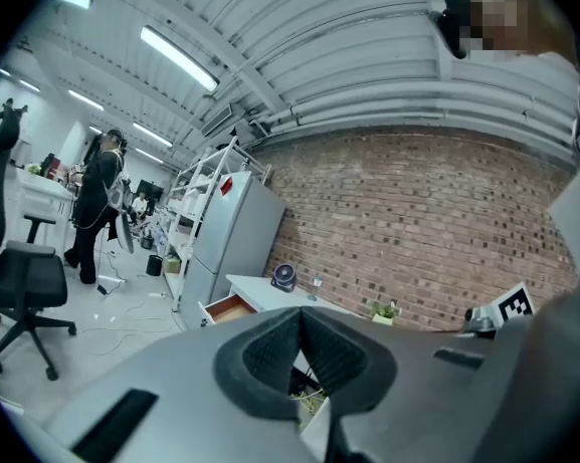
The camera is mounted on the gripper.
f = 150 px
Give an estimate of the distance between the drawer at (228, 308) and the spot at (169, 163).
Just about 5.758 metres.

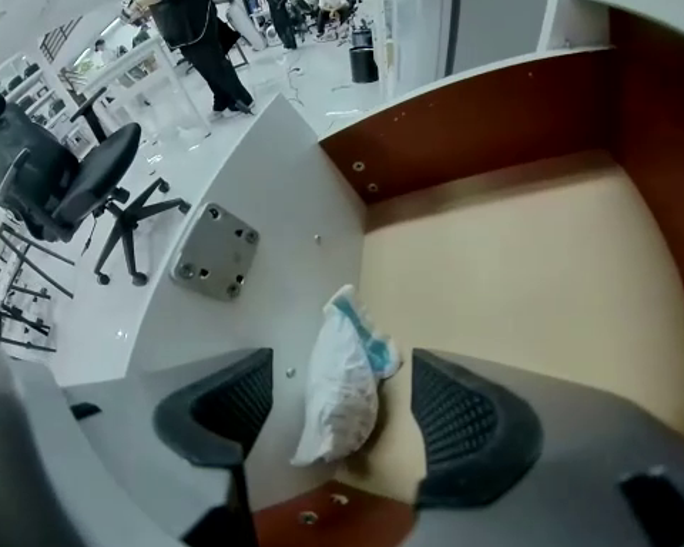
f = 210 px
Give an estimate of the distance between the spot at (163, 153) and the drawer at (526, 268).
Just about 2.189 metres.

